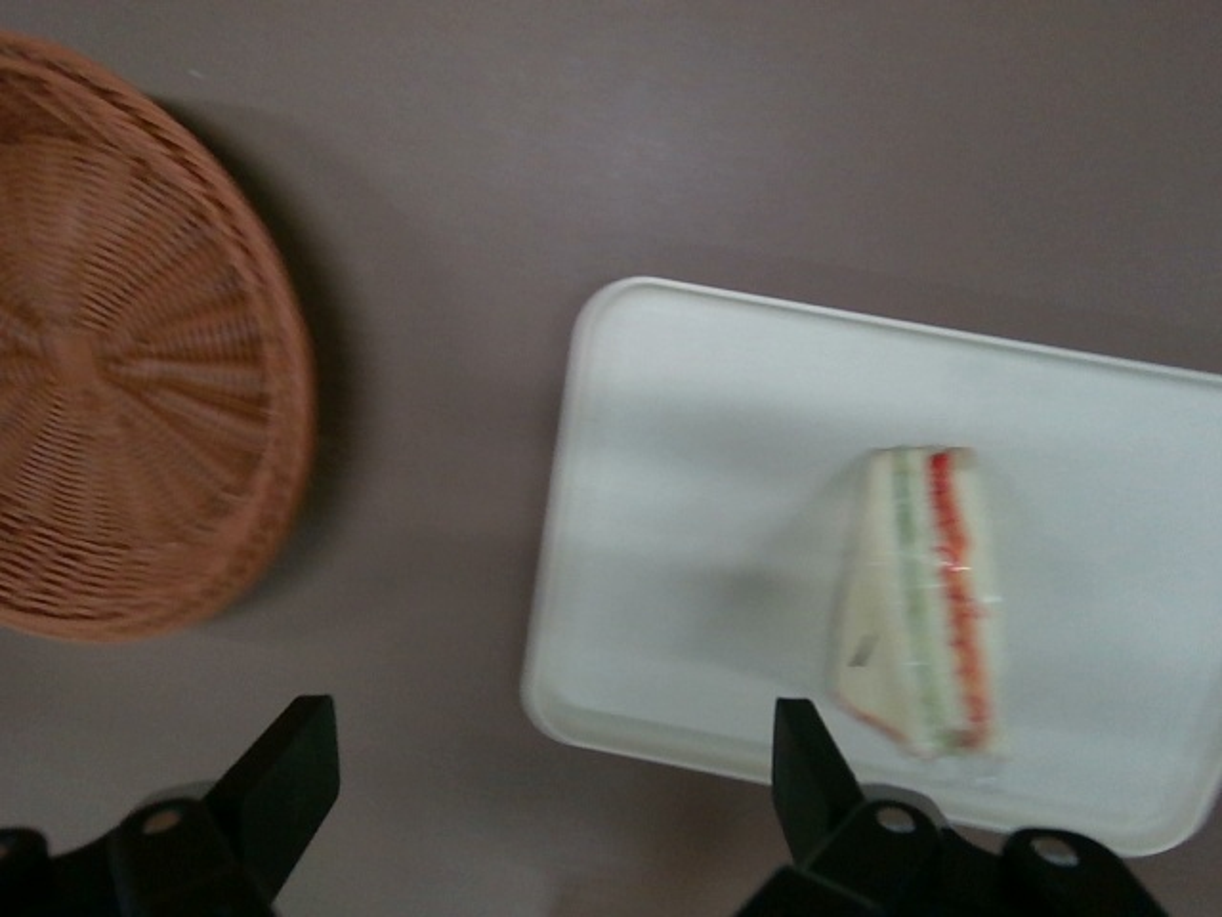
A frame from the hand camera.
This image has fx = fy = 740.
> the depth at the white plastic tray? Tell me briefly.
39.3 cm from the camera.
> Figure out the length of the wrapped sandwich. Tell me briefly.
close to 14.3 cm
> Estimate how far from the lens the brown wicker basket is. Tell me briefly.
39.3 cm, roughly.
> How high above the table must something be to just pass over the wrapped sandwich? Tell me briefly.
Its top is 9.1 cm up.
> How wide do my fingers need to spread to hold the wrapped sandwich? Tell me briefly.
7.8 cm or so.
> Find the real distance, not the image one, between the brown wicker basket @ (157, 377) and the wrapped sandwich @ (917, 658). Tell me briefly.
Roughly 40.6 cm in a straight line.
